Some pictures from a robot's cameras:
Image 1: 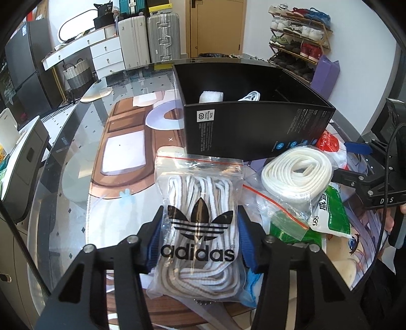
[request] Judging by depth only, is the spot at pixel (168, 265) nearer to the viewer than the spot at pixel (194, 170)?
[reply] Yes
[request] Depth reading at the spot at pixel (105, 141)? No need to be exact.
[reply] Estimated at 18 centimetres.
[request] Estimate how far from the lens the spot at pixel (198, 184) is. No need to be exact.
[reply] 11 centimetres from the camera.
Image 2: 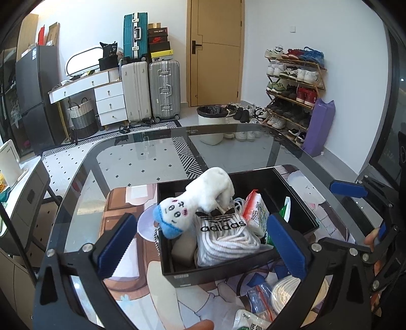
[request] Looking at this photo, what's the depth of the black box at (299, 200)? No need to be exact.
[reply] The camera is 17 centimetres from the black box at (299, 200).
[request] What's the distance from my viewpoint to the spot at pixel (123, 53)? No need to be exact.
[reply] About 117 centimetres from the camera.
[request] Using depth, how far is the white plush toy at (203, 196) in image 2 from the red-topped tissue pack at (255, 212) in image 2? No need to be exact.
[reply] They're about 8 centimetres apart.
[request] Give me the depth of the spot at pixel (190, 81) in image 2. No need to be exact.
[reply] 201 centimetres or so.
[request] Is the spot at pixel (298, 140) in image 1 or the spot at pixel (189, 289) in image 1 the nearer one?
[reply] The spot at pixel (189, 289) in image 1, I think.
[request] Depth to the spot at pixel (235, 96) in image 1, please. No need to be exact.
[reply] 22 centimetres.
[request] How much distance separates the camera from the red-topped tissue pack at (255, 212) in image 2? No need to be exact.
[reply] Its depth is about 18 centimetres.
